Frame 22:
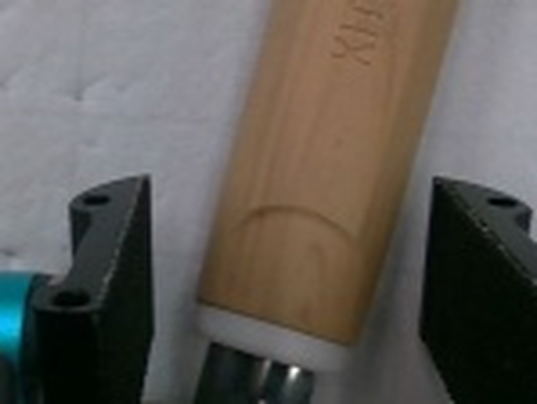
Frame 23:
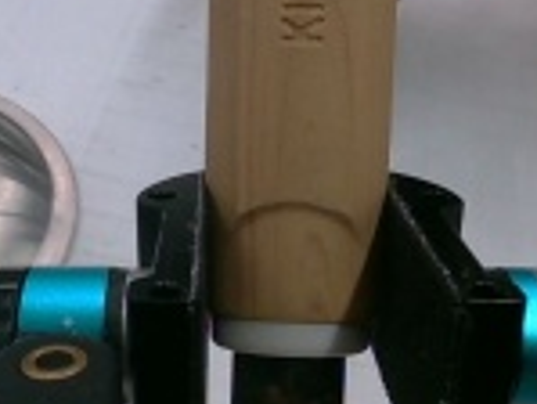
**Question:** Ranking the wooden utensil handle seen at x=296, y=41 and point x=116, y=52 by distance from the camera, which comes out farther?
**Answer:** Farther: point x=116, y=52

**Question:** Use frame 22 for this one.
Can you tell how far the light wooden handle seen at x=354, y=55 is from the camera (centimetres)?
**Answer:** Roughly 10 cm from the viewpoint.

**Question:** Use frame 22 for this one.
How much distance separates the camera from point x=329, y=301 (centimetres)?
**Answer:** The depth is 9 cm.

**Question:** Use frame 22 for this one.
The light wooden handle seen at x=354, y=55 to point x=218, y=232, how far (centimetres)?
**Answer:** About 3 cm.

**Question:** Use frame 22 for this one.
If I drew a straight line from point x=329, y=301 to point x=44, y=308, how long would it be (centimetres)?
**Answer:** They're about 4 cm apart.

